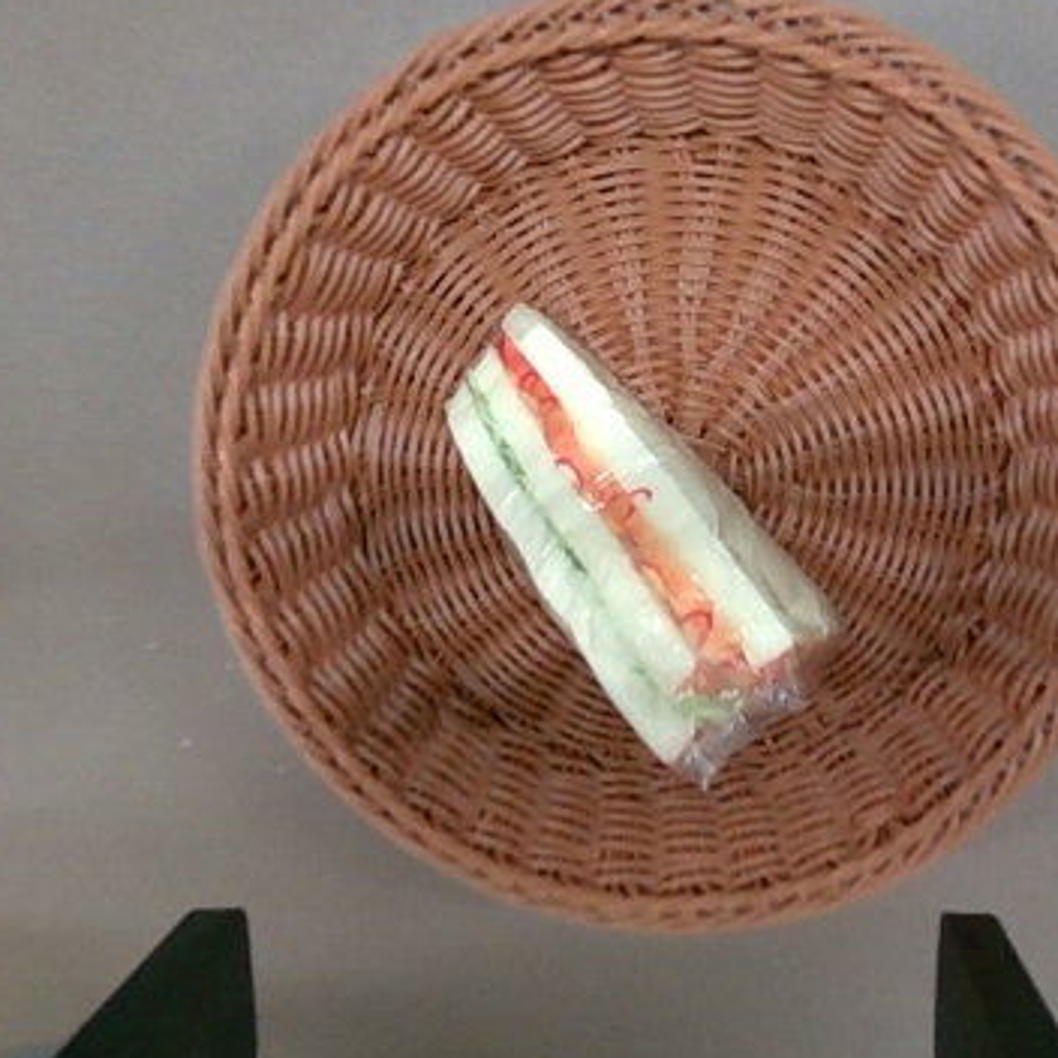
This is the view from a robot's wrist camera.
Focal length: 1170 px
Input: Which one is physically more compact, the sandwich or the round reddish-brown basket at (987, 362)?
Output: sandwich
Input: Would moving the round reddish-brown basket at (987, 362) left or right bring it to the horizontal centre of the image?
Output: left
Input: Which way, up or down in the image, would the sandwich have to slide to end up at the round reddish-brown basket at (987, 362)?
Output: up
